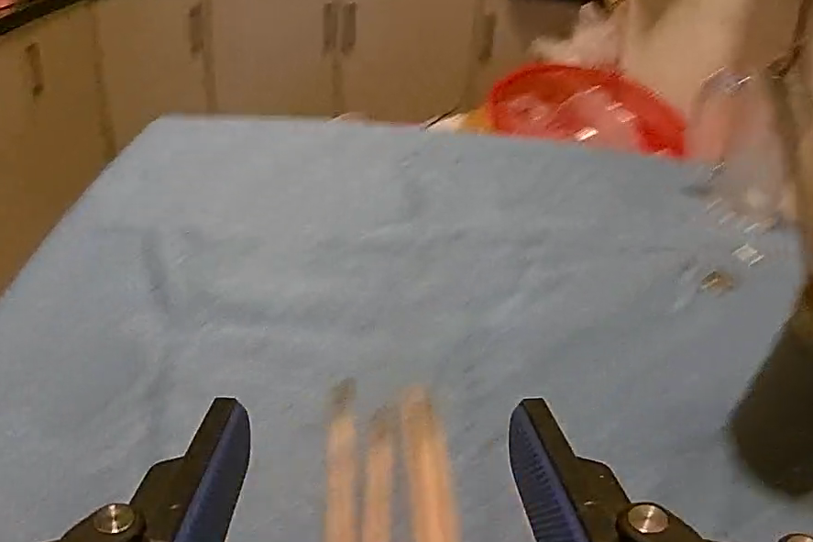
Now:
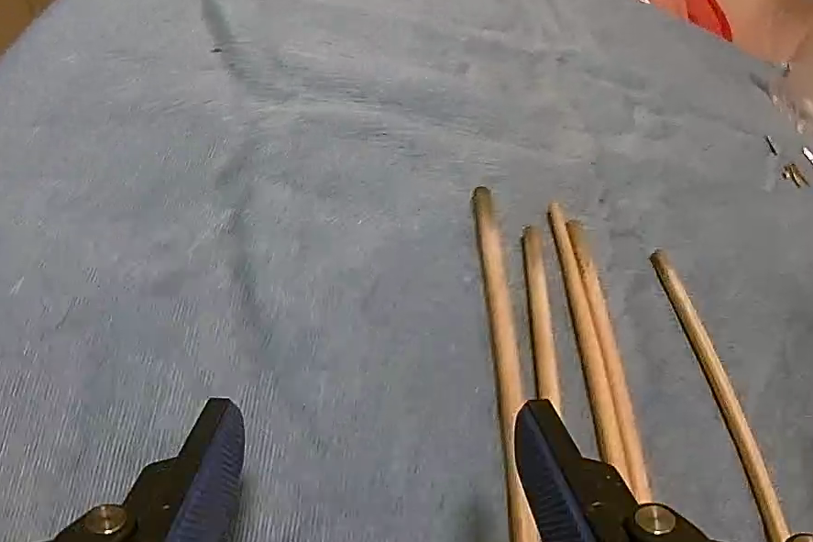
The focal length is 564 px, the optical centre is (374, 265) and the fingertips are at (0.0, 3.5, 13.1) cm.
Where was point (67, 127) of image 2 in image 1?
[41, 360]
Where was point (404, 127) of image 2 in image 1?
[291, 337]
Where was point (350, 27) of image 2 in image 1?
[262, 249]
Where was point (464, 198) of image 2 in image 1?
[330, 393]
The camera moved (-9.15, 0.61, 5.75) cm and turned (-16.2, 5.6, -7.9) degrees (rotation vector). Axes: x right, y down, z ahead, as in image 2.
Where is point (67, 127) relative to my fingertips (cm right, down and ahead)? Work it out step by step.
Same point in image 1: (41, 360)
Lens distortion: too large to triangulate
Estimated depth ≈ 20.4 cm
Right of the camera ≈ -12.7 cm
Down from the camera ≈ -5.8 cm
Offset = (right, down, depth) - fingertips = (-12.7, -5.8, 20.4) - (0.0, 3.5, 13.1) = (-12.7, -9.3, 7.3) cm
Would the fingertips close on that exact spot? no
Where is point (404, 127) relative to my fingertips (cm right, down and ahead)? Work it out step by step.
Same point in image 1: (291, 337)
Lens distortion: small
Corrected for the turn = (291, 337) rotated by (16.2, -5.6, 7.9) degrees = (234, 160)
Parallax in x = 234 - 404 = -170 px
Pixels from centre = 234 - 374 = -140 px
Depth = (focal length × move right - pixels from centre × move ahead) / parallax = (564 × (-9.15) - (-140) × 5.75) / (-170) = (-5160.6 - (-805)) / (-170) = -4355.6 / (-170) = 25.6 cm
Right of the camera = (x - centre x) × depth / focal length = (404 - 374) × 25.6 / 564 = 1.4 cm
Down from the camera = (y - centre y) × depth / focal length = (127 - 265) × 25.6 / 564 = -6.3 cm
Offset = (right, down, depth) - fingertips = (1.4, -6.3, 25.6) - (0.0, 3.5, 13.1) = (1.4, -9.8, 12.5) cm
Would the fingertips close on that exact spot? no
